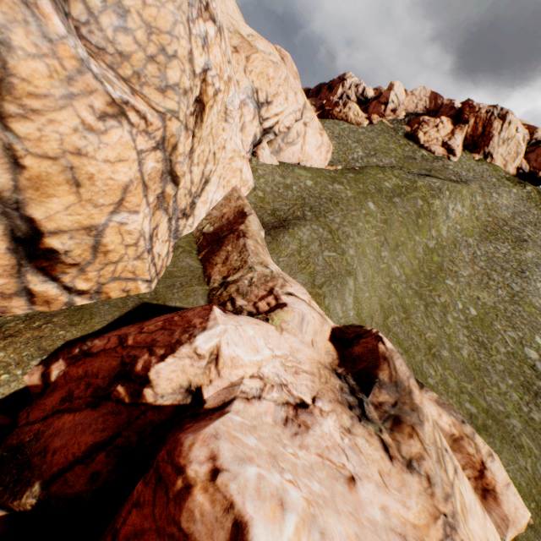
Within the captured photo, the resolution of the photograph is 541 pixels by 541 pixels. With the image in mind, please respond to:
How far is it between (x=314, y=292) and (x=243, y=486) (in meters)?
13.5

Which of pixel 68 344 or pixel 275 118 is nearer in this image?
pixel 68 344

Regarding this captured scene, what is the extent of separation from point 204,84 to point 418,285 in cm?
2429

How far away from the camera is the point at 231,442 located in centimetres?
626

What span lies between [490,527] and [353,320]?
36.7 ft

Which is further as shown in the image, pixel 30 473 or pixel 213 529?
pixel 30 473

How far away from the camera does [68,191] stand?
9.29 m

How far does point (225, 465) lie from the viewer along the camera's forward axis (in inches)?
217

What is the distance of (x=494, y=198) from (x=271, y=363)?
5958 cm

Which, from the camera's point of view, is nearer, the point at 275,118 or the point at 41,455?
the point at 41,455

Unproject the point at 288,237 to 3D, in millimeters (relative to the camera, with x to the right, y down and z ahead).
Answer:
(1349, -2478, 20078)

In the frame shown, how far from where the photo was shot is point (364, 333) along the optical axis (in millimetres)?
16062

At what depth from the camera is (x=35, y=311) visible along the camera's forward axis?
1183cm

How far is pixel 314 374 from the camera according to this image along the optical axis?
12719mm

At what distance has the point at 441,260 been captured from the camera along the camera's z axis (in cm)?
3089

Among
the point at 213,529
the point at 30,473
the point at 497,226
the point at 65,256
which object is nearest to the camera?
the point at 213,529

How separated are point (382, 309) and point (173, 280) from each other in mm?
15596

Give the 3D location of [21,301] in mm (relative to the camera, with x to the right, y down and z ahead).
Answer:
(-10131, 1256, 11008)

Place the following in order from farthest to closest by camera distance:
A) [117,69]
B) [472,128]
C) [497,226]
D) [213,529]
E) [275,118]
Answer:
[472,128], [497,226], [275,118], [117,69], [213,529]

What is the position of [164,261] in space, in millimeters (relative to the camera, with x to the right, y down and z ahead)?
(-6140, -514, 15656)

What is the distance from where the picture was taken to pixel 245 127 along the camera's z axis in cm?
2266

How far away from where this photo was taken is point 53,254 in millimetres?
10453

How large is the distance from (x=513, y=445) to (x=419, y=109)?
78151mm
